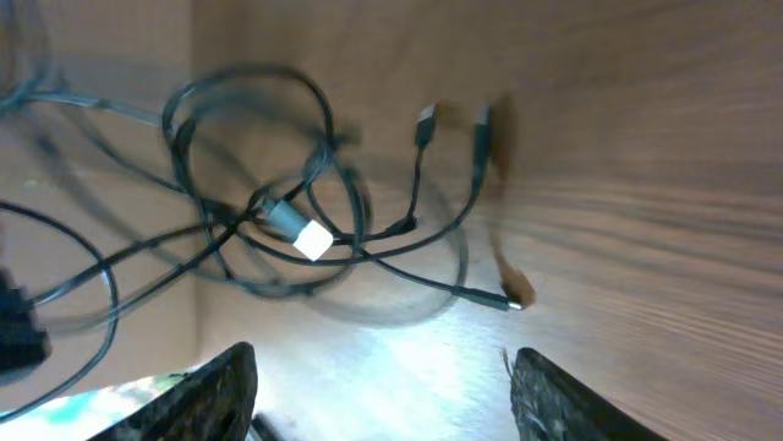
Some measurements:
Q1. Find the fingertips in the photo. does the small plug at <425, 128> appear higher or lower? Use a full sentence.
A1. In the photo, the small plug at <425, 128> appears higher than the fingertips.

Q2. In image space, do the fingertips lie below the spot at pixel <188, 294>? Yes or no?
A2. Yes.

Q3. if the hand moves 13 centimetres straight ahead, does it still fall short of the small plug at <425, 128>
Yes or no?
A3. Yes

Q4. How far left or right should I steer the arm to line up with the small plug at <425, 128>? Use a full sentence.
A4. In the left-right direction, the small plug at <425, 128> is displaced from the claw by 2.5 centimetres to the right.

